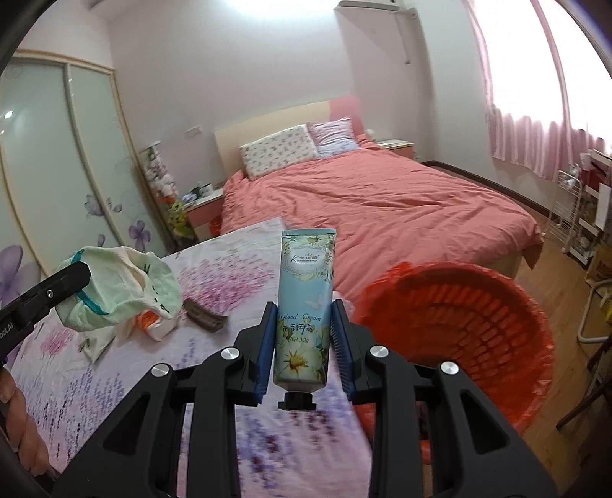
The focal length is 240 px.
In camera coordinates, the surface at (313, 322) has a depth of 11 cm.
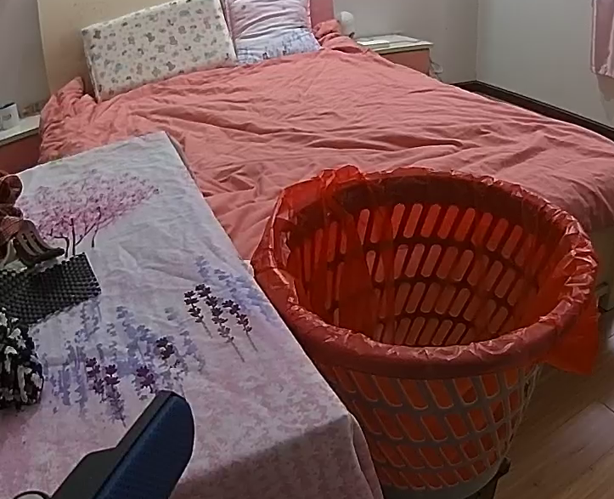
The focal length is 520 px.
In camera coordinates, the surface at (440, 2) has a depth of 290 cm.
